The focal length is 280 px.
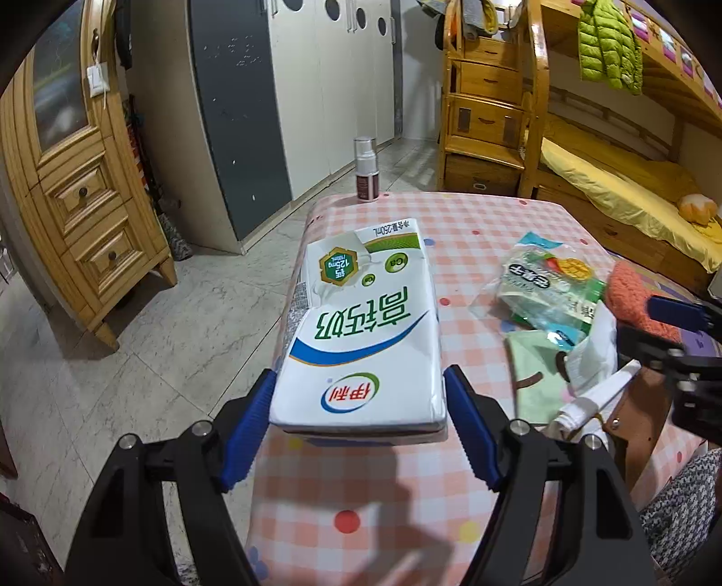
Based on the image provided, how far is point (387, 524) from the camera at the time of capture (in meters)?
0.119

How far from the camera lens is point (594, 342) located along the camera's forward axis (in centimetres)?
14.8

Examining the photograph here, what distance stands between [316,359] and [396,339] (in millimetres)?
33

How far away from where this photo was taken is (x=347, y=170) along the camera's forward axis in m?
1.644

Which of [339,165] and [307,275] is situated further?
[339,165]

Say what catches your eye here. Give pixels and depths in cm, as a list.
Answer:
- table (451, 230): 32.5 cm
- pale green cloth (537, 383): 16.4 cm
- white milk carton (361, 343): 10.7 cm

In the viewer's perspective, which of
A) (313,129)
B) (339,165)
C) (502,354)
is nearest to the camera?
(502,354)

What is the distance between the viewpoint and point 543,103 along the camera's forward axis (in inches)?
30.00

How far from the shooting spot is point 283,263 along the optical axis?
1003 millimetres

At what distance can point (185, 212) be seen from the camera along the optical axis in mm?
984

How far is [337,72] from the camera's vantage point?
1.132 meters

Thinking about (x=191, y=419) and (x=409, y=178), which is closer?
(x=191, y=419)

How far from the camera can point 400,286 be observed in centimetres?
11.8

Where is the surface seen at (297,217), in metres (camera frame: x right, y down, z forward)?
(-0.298, -0.415, 1.251)

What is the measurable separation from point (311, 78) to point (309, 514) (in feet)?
4.921

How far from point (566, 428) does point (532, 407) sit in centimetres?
3.6

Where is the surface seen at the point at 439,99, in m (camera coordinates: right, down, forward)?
(0.741, -1.913, 1.988)

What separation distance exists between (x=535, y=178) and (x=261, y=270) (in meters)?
1.284
